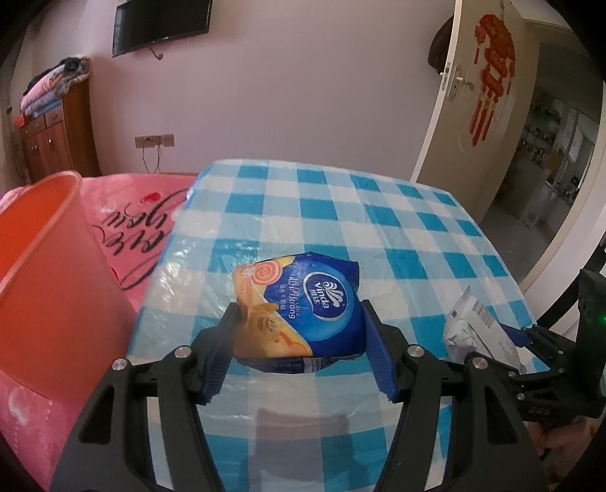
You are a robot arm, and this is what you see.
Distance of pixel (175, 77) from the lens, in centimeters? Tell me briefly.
In camera coordinates, pixel (175, 77) has a depth of 100.2 cm.

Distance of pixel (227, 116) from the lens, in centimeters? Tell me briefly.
In camera coordinates, pixel (227, 116) has a depth of 122.9 cm.

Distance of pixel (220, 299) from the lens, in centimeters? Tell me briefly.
In camera coordinates, pixel (220, 299) has a depth of 22.0 cm.

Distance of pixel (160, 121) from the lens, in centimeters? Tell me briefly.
In camera coordinates, pixel (160, 121) has a depth of 119.4 cm.

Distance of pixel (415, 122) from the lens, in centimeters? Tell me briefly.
In camera coordinates, pixel (415, 122) has a depth of 122.0 cm.

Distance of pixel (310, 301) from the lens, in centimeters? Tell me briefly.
In camera coordinates, pixel (310, 301) has a depth of 10.8 cm.

